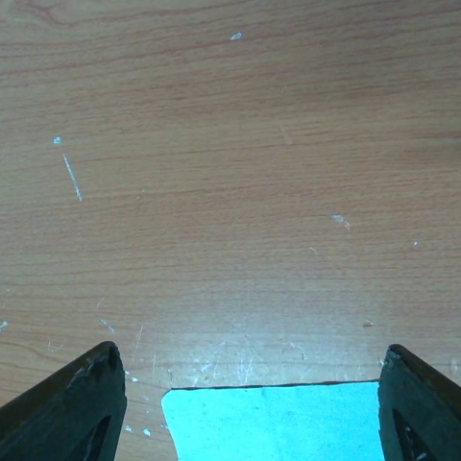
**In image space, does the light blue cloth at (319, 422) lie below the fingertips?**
Yes.

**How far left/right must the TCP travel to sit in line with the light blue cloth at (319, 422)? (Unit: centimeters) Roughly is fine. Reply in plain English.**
With respect to the gripper tips, the lateral displacement of the light blue cloth is 3cm right.

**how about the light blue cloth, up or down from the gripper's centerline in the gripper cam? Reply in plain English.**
As shown by the wrist cam, the gripper reaches the light blue cloth in aim by moving down.

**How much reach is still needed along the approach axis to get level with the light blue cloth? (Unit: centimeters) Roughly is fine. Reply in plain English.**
The fingertips would draw level with the light blue cloth after a forward move of 5cm.

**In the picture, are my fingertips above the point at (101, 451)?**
Yes.

